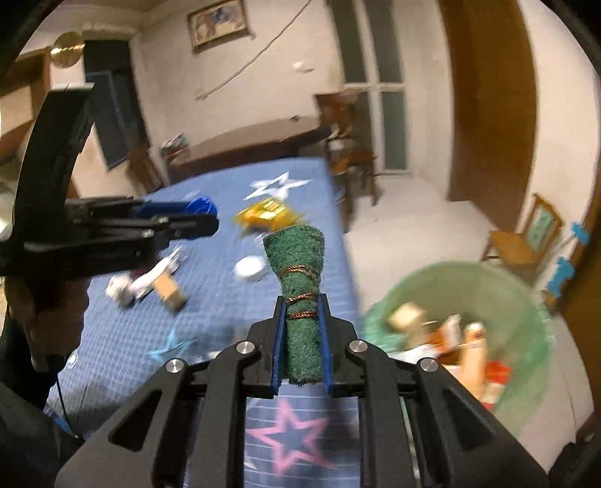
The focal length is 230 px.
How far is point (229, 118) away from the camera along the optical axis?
1.897 meters

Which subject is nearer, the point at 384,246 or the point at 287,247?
the point at 287,247

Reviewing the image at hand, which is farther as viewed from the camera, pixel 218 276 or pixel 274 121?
pixel 274 121

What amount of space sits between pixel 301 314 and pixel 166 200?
67.9cm

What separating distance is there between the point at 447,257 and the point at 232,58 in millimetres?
2373

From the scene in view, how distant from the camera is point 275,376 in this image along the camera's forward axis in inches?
2.64

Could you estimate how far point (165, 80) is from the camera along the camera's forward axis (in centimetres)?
158.6

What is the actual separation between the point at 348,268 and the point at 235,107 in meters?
2.177

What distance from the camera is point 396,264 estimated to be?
3.938 feet

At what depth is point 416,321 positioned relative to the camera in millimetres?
225

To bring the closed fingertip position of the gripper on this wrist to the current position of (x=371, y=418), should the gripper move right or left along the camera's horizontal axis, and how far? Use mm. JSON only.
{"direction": "right", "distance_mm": 17}

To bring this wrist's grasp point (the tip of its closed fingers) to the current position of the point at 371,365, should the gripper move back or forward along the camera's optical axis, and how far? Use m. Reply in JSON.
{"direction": "back", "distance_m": 0.063}

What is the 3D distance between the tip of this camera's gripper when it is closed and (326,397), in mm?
94

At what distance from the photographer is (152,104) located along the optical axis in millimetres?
1689

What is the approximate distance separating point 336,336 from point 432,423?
0.051m

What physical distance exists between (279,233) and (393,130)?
231.8cm

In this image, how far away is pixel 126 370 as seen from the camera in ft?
0.625

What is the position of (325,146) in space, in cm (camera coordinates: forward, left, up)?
(189.9, -20.8, 90.9)

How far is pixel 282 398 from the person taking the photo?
0.165 m

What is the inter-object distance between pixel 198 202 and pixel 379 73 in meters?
2.279

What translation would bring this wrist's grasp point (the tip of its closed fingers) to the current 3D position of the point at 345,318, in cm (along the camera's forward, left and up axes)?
(9.6, -4.3, -3.4)

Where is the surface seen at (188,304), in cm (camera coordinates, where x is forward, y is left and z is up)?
(27.0, 14.8, -7.1)

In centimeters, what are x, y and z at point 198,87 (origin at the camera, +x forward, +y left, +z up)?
(168.3, 101.7, 158.9)

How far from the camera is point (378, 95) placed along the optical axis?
1740mm

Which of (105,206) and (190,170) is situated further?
(190,170)

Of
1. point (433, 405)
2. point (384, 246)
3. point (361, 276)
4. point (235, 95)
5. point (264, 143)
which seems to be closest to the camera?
point (433, 405)

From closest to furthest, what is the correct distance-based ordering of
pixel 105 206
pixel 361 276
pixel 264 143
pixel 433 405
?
pixel 433 405 → pixel 105 206 → pixel 264 143 → pixel 361 276
